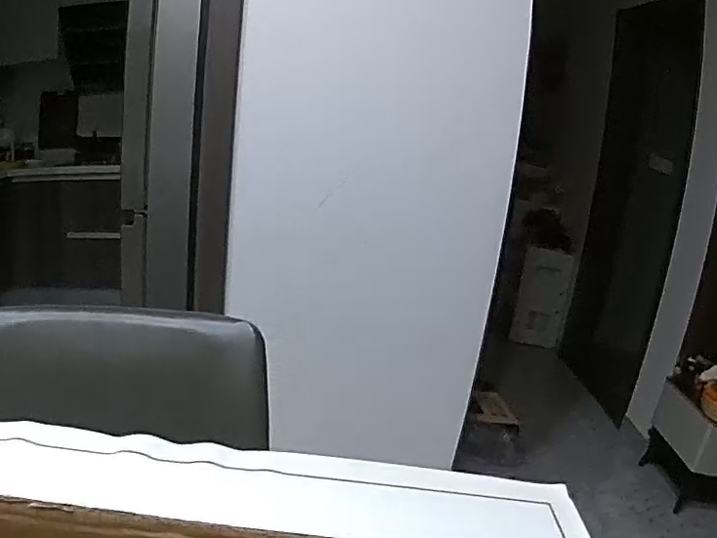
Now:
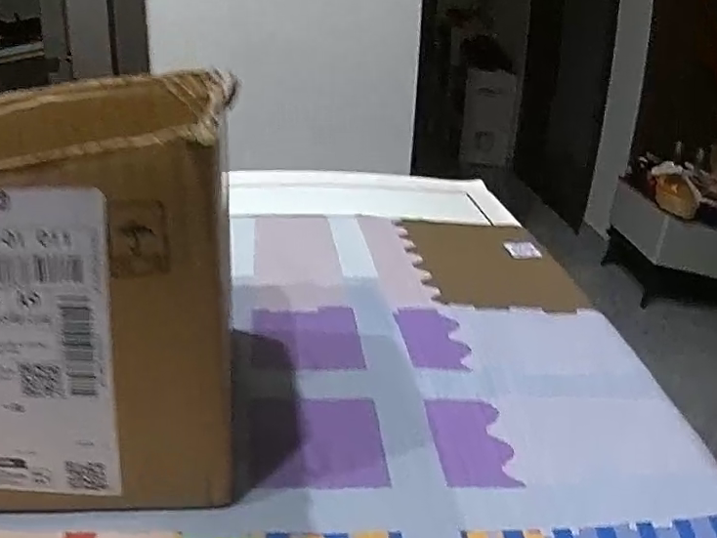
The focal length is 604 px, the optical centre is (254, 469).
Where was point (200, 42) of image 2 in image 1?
[282, 228]
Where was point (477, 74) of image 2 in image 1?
[536, 252]
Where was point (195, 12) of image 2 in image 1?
[281, 195]
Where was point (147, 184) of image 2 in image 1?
out of view
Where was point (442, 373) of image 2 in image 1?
out of view
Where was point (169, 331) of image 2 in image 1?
out of view
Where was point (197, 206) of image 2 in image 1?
out of view
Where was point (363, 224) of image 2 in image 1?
out of view
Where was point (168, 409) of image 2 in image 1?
out of view
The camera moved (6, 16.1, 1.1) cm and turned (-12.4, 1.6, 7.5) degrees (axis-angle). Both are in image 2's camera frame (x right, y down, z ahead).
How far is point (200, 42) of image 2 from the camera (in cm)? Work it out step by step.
Match in image 1: (282, 228)
Lens distortion: too large to triangulate
Estimated depth ≈ 106.4 cm
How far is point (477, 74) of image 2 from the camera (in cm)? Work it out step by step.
Match in image 1: (536, 252)
Lens distortion: too large to triangulate
Estimated depth ≈ 262.8 cm
